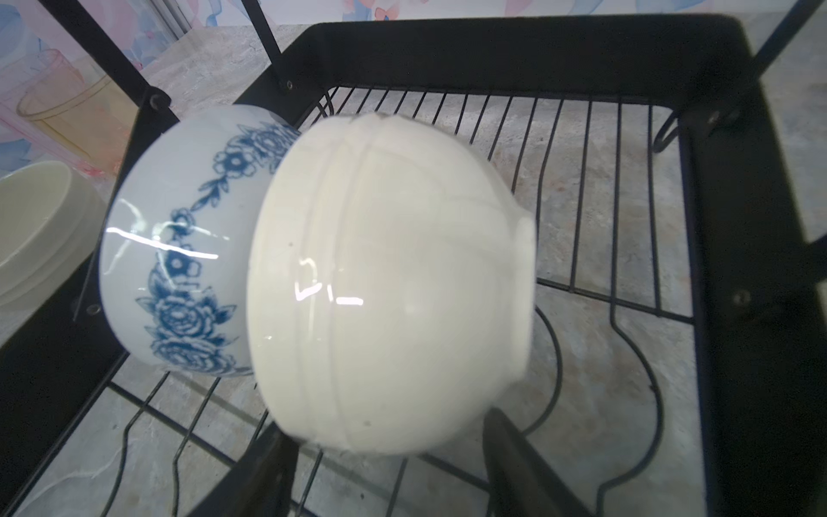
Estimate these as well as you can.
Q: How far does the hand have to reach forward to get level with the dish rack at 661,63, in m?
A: 0.149 m
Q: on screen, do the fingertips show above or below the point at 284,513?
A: above
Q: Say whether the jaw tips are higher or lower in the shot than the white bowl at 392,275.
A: lower
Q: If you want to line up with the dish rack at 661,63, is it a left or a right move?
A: right
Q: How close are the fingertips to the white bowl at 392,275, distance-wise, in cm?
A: 5.6 cm
